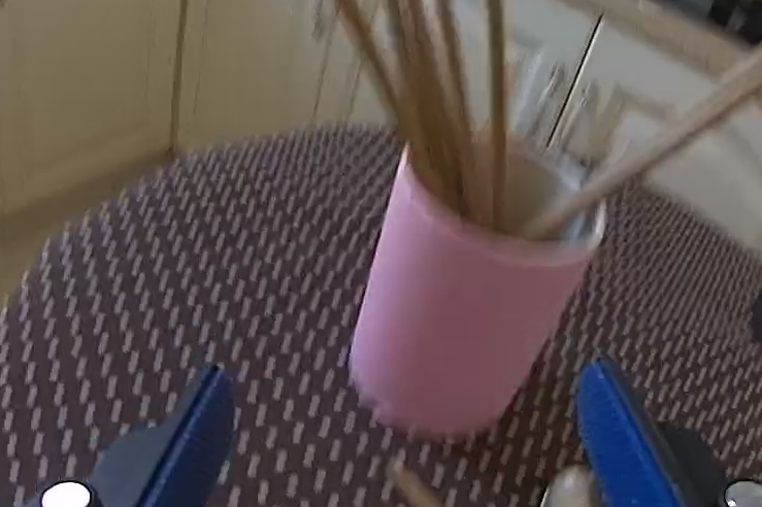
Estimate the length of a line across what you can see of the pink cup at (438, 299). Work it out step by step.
Physical size ≈ 7.7 cm
Edge pixels: (368, 278), (554, 334)
Size in pixels = √((554 − 368)² + (334 − 278)²) = 194 px
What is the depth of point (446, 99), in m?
0.238
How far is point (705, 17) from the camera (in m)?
0.776
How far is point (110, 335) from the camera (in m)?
0.261
